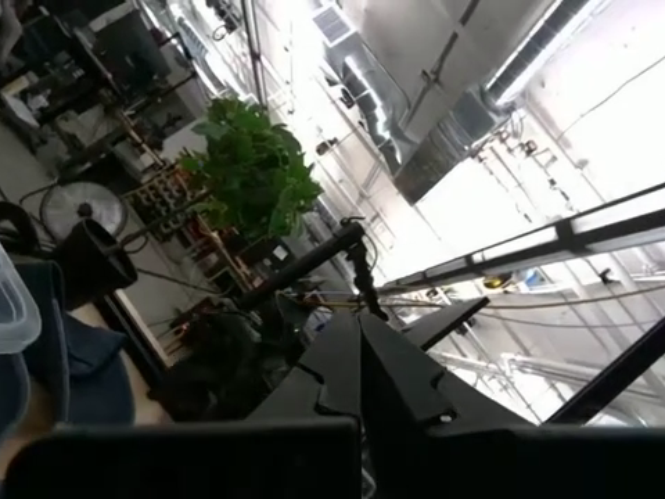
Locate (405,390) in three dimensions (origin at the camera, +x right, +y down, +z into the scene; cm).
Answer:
(1.1, 2.2, 6.9)

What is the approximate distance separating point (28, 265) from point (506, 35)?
311.7 cm

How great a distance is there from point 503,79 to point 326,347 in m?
2.85

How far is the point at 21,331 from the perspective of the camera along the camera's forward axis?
0.727 feet

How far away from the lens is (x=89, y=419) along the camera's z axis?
1.579ft

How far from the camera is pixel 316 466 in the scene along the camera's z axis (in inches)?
1.43

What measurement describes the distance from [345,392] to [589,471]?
36 mm

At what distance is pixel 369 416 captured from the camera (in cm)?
8.6

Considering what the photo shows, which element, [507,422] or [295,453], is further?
[507,422]

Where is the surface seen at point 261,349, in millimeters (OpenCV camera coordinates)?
(-95, 133, 591)

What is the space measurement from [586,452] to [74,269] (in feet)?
2.30

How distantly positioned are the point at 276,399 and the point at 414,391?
21mm

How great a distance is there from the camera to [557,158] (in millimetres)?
3066

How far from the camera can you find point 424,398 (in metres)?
0.07

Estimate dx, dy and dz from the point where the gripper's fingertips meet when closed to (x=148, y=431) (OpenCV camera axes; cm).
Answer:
(-2.2, -0.6, -7.4)

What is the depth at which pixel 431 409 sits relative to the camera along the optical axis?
63mm

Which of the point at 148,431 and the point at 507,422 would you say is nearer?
the point at 148,431

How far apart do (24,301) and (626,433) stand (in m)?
0.28

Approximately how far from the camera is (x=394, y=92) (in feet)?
13.56

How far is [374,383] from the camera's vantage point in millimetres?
82

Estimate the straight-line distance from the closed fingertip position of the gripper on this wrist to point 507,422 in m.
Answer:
0.06

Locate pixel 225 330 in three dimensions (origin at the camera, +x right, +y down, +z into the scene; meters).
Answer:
(-0.143, 0.108, 0.592)
